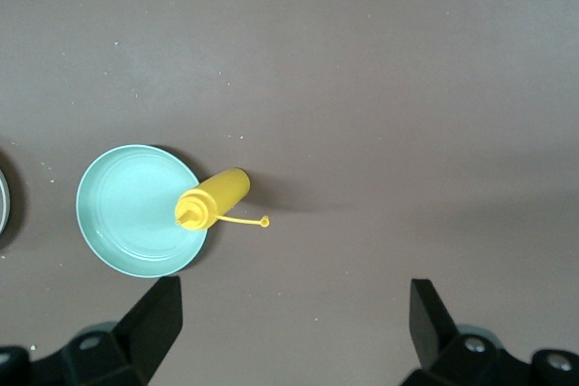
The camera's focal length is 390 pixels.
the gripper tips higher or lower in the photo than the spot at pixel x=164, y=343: higher
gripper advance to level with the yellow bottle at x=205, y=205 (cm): 25.5
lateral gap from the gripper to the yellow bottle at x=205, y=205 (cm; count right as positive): -11.6
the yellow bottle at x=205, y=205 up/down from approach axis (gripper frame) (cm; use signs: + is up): -3.4
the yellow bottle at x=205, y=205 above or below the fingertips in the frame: above
